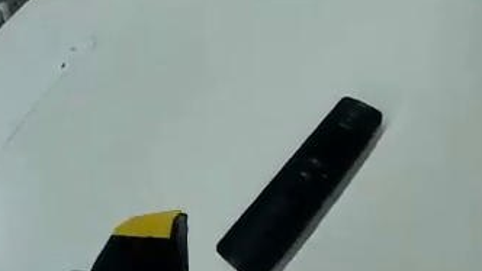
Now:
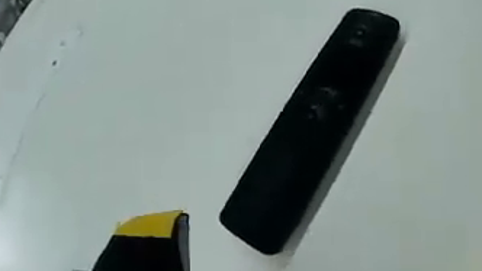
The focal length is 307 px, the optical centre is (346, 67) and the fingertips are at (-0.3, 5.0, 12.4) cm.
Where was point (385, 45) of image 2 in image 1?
[369, 130]
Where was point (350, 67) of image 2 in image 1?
[337, 146]
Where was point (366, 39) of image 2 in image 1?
[353, 124]
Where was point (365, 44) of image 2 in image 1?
[352, 128]
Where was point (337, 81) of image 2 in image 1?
[323, 156]
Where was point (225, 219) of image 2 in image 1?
[221, 249]
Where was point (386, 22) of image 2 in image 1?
[371, 112]
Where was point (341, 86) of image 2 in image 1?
[326, 160]
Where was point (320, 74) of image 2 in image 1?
[312, 148]
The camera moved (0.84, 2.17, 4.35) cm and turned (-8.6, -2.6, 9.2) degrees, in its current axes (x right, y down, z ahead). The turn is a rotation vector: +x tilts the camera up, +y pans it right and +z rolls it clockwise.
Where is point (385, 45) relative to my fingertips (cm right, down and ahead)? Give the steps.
In image 1: (369, 130)
Lens distortion: small
Without the rotation = (369, 130) rotated by (8.6, 2.6, -9.2) degrees = (388, 78)
Disparity in y = 78 − 45 = 33 px
Pixels from centre = 78 − 67 = 11 px
Depth = (focal length × move down − pixels from centre × move ahead) ÷ disparity = (307 × 2.17 − 11 × 4.35) ÷ 33 = (666.19 − 47.85) ÷ 33 = 618.34 ÷ 33 = 18.7 cm
Right of the camera = (x − centre x) × depth ÷ focal length = (385 − 346) × 18.7 ÷ 307 = 2.4 cm
Down from the camera = (y − centre y) × depth ÷ focal length = (45 − 67) × 18.7 ÷ 307 = -1.3 cm
Offset = (right, down, depth) − fingertips = (2.4, -1.3, 18.7) − (-0.3, 5.0, 12.4) = (2.7, -6.3, 6.3) cm
Between the fingers? no
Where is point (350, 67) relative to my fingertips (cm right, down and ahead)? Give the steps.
In image 1: (337, 146)
Lens distortion: small
Without the rotation = (337, 146) rotated by (8.6, 2.6, -9.2) degrees = (360, 98)
Disparity in y = 98 − 67 = 31 px
Pixels from centre = 98 − 67 = 31 px
Depth = (focal length × move down − pixels from centre × move ahead) ÷ disparity = (307 × 2.17 − 31 × 4.35) ÷ 31 = (666.19 − 134.85) ÷ 31 = 531.34 ÷ 31 = 17.1 cm
Right of the camera = (x − centre x) × depth ÷ focal length = (350 − 346) × 17.1 ÷ 307 = 0.2 cm
Down from the camera = (y − centre y) × depth ÷ focal length = (67 − 67) × 17.1 ÷ 307 = 0.0 cm
Offset = (right, down, depth) − fingertips = (0.2, 0.0, 17.1) − (-0.3, 5.0, 12.4) = (0.5, -5.0, 4.7) cm
Between the fingers? no
